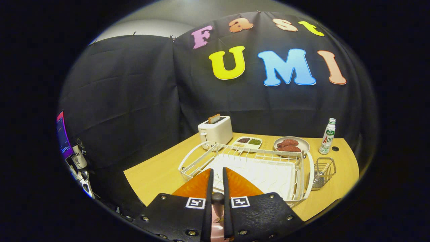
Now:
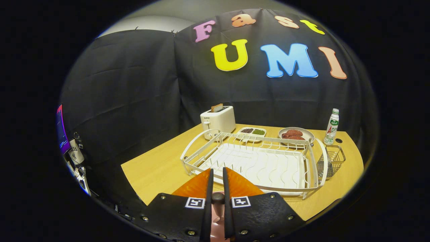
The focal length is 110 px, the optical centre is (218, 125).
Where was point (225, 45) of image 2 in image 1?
[223, 52]
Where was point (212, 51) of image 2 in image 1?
[210, 59]
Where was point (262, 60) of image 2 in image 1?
[260, 68]
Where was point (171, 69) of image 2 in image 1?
[171, 77]
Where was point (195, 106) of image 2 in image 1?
[193, 115]
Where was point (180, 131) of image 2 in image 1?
[180, 139]
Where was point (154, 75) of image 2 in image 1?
[154, 83]
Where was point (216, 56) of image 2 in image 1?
[214, 64]
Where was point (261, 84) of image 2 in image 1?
[258, 93]
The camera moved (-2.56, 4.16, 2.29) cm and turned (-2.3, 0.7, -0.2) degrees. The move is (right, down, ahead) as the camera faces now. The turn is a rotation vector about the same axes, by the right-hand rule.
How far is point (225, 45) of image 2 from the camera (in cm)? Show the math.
Same point in image 1: (223, 52)
Lens distortion: too large to triangulate
Depth ≈ 65.3 cm
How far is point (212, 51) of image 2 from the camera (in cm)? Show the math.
Same point in image 1: (210, 59)
Lens distortion: too large to triangulate
Depth ≈ 72.8 cm
